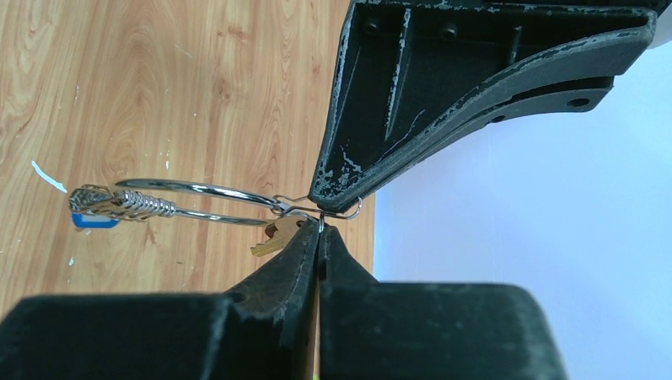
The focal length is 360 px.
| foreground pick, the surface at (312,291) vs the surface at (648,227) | The surface at (312,291). |
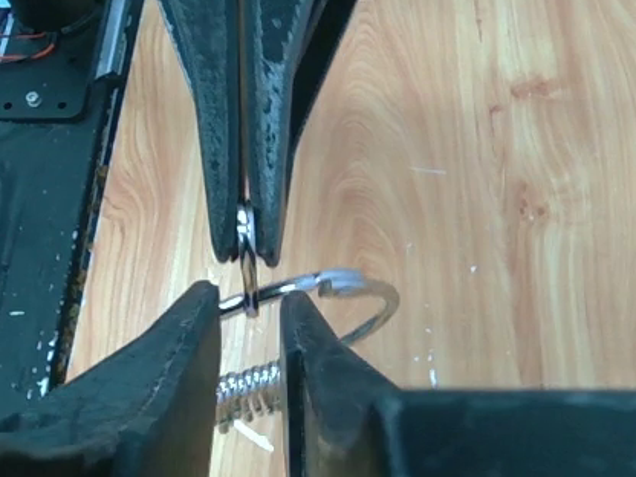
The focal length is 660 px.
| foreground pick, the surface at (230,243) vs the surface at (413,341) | The surface at (230,243). |
